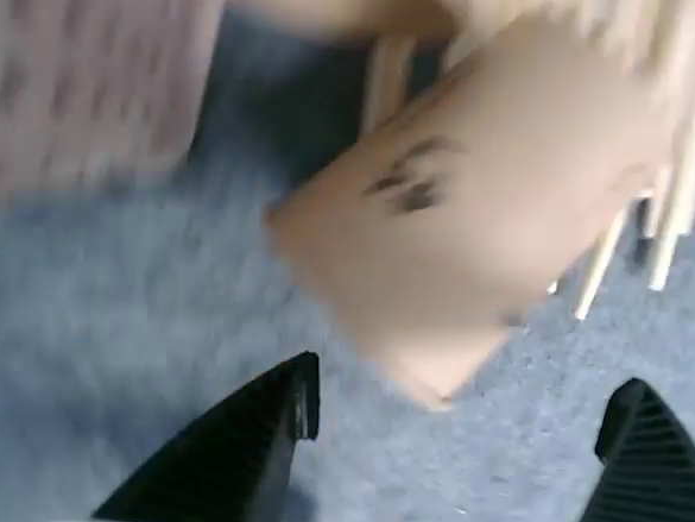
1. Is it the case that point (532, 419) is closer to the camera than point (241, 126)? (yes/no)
No.
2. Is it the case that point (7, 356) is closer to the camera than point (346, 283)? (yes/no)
No.
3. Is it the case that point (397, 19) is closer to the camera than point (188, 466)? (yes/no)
No.
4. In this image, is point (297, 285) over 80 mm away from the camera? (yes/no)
Yes.
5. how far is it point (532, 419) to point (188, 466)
Around 152 mm, point to point.
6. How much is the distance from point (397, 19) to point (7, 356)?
Roughly 178 mm.
